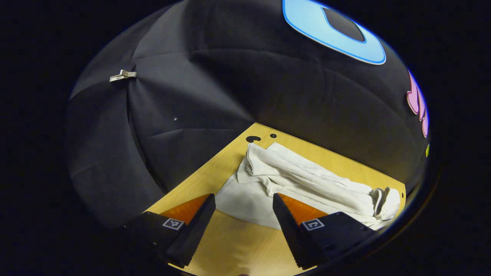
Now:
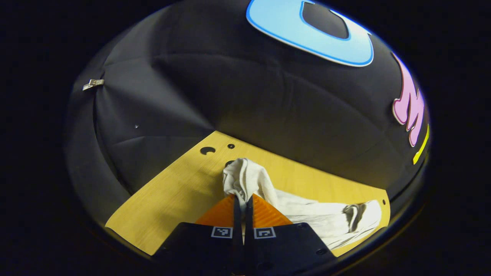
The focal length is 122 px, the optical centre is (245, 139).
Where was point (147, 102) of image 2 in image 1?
[192, 97]
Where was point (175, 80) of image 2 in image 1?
[217, 81]
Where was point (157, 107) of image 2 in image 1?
[201, 101]
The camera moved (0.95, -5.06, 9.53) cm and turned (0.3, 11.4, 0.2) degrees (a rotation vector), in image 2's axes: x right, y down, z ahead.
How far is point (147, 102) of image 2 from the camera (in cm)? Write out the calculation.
Match in image 1: (192, 97)
Lens distortion: too large to triangulate
Estimated depth ≈ 23.2 cm
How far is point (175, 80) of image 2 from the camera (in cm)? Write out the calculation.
Match in image 1: (217, 81)
Lens distortion: too large to triangulate
Estimated depth ≈ 22.7 cm
